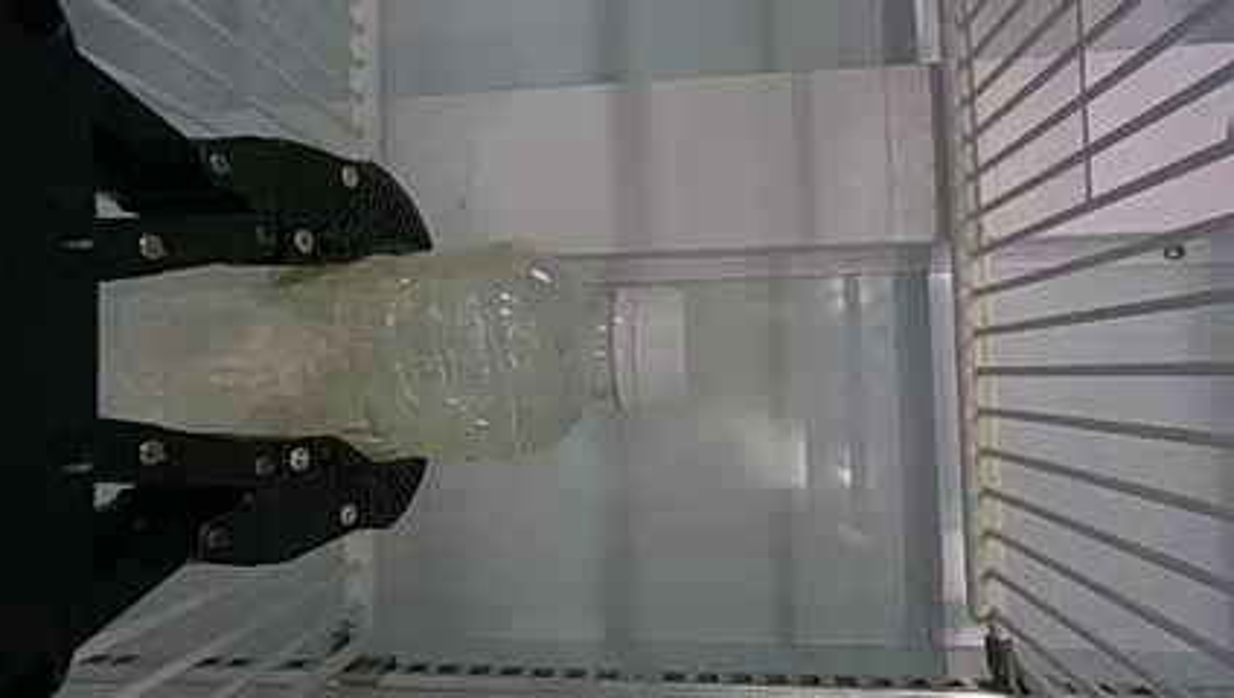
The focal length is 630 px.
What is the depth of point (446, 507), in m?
0.321
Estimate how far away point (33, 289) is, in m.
0.081
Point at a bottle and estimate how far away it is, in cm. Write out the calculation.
Location: (435, 356)
Edge pixels: (360, 263), (360, 449)
Apparent size = 449 − 263 = 186 px
Actual size ≈ 4.5 cm
Depth = focal length × actual size ÷ apparent size = 630 × 4.5 ÷ 186 = 15.2 cm
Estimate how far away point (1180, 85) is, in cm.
27.3
